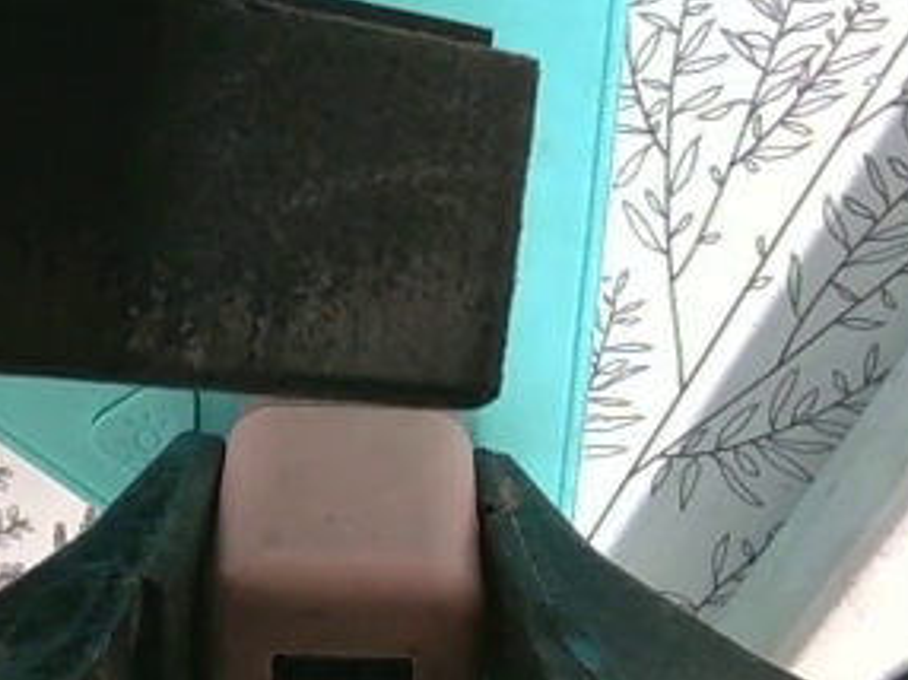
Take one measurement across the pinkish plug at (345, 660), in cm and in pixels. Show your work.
True size: about 2.4 cm
Edges: (211, 660), (477, 660)
Apparent size = 477 - 211 = 266 px
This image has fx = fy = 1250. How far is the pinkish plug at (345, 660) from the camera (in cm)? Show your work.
Depth = focal length * true size / apparent size = 1250 * 2.4 / 266 = 11.3 cm
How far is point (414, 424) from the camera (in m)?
0.13
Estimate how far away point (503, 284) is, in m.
0.07
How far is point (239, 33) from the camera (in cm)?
6.7
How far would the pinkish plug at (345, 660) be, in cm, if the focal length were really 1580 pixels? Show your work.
Depth = focal length * true size / apparent size = 1580 * 2.4 / 266 = 14.3 cm
